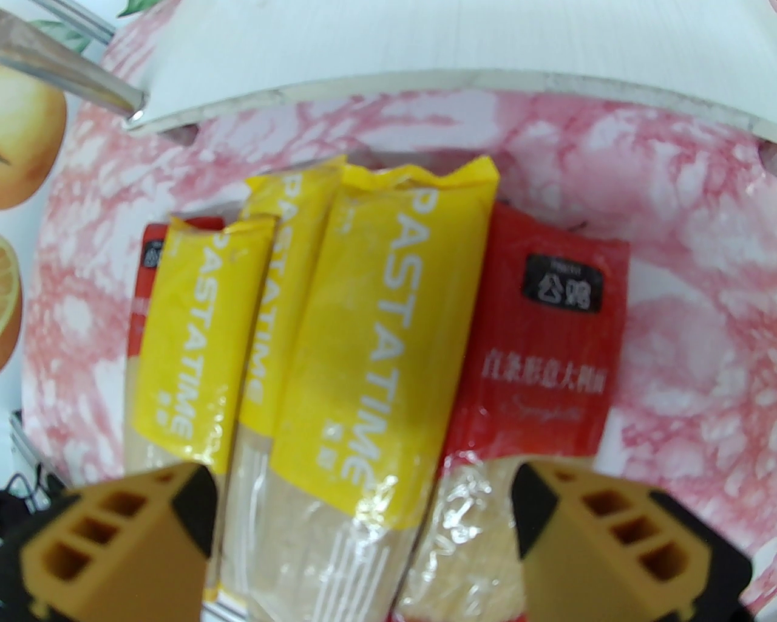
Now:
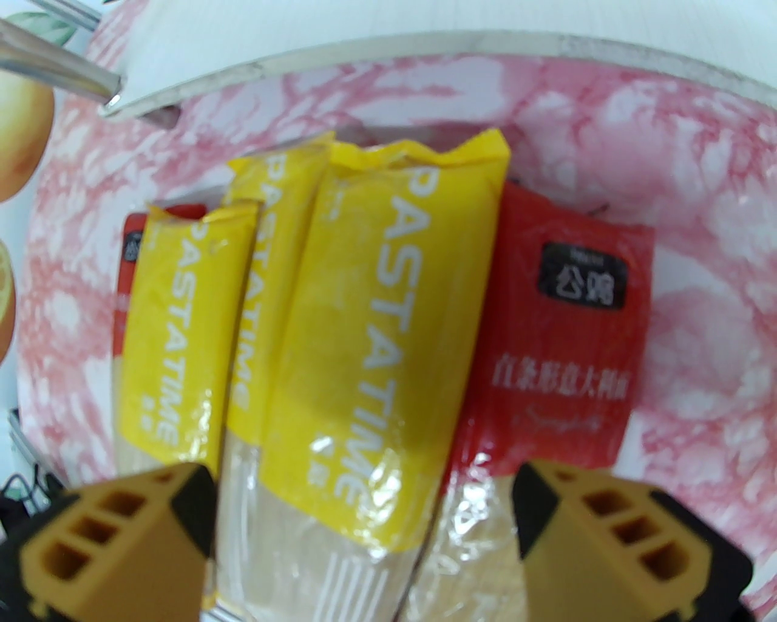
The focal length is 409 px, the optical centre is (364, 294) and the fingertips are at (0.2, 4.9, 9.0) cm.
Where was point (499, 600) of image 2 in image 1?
[492, 583]
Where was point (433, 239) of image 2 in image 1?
[432, 249]
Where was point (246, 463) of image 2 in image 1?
[258, 452]
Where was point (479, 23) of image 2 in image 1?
[476, 62]
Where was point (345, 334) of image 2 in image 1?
[354, 331]
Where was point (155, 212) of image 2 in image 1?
[176, 223]
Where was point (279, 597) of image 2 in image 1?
[284, 581]
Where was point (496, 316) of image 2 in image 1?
[485, 317]
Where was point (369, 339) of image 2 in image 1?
[376, 334]
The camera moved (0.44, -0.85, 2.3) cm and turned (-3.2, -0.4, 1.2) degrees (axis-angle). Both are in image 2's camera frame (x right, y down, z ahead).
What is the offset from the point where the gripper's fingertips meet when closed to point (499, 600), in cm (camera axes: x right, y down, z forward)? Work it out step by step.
In image 1: (492, 583)
Lens distortion: too large to triangulate
Depth ~ 13.0 cm
Right of the camera ~ 6.0 cm
Down from the camera ~ 13.7 cm
Offset = (right, down, depth) - fingertips = (6.0, 13.7, 13.0) - (0.2, 4.9, 9.0) = (5.8, 8.8, 4.0) cm
Between the fingers? no
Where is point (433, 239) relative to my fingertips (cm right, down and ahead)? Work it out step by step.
In image 1: (432, 249)
Lens distortion: small
With the camera's turn undone = (432, 249) rotated by (3.2, 0.4, -1.2) degrees = (434, 224)
Parallax in y = 224 - 239 = -15 px
Pixels from centre = 224 - 294 = -70 px
Depth = (focal length * move down - pixels from centre * move ahead) / parallax = (409 * (-0.85) - (-70) * 2.3) / (-15) = (-347.65 - (-161)) / (-15) = -186.65 / (-15) = 12.4 cm
Right of the camera = (x - centre x) * depth / focal length = (433 - 364) * 12.4 / 409 = 2.1 cm
Down from the camera = (y - centre y) * depth / focal length = (239 - 294) * 12.4 / 409 = -1.7 cm
Offset = (right, down, depth) - fingertips = (2.1, -1.7, 12.4) - (0.2, 4.9, 9.0) = (1.9, -6.6, 3.4) cm
Between the fingers? no
